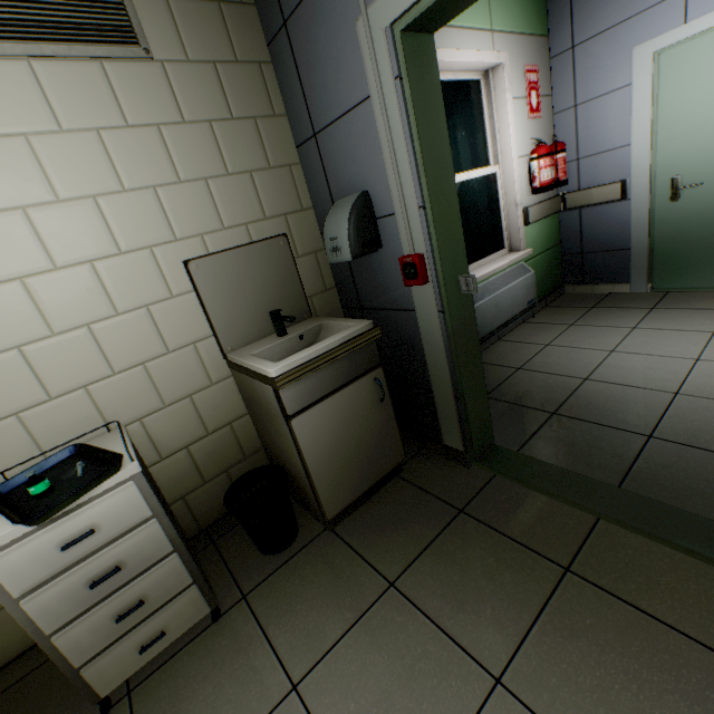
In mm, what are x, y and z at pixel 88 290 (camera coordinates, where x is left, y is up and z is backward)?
(1185, 293, -1577)

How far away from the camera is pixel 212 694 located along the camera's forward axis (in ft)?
4.38

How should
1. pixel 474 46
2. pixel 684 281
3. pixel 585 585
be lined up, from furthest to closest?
pixel 684 281 > pixel 474 46 > pixel 585 585

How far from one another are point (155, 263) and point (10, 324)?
1.97 ft

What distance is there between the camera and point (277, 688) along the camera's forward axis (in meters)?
1.30

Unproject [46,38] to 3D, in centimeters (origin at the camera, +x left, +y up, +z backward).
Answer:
(121, 124, -139)

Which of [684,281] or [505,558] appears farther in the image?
[684,281]

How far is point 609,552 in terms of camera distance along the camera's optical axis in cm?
143

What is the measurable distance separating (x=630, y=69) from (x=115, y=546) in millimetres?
4988

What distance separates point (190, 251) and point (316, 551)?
165 cm

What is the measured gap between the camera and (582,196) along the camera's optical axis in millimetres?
3789

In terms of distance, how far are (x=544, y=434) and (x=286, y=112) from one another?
240cm

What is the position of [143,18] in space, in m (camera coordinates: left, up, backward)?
(0.94, 1.49, -1.57)

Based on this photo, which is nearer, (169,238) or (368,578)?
(368,578)

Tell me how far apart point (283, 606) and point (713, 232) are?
445 cm

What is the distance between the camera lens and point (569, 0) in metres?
3.28

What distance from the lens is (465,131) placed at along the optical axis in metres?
3.21

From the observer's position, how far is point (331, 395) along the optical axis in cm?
174

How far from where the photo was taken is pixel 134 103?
1592mm

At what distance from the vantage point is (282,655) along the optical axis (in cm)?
140

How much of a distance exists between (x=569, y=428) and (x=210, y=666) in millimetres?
2156

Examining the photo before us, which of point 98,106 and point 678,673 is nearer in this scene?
point 678,673

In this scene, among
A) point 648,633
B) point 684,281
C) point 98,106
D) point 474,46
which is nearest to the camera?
point 648,633
